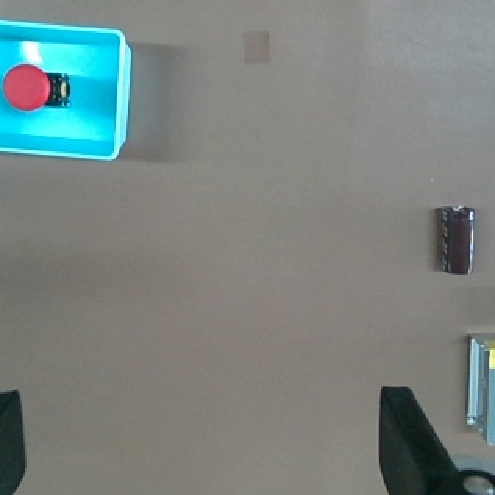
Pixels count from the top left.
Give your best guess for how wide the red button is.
~3.9cm
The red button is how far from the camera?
~49.9cm
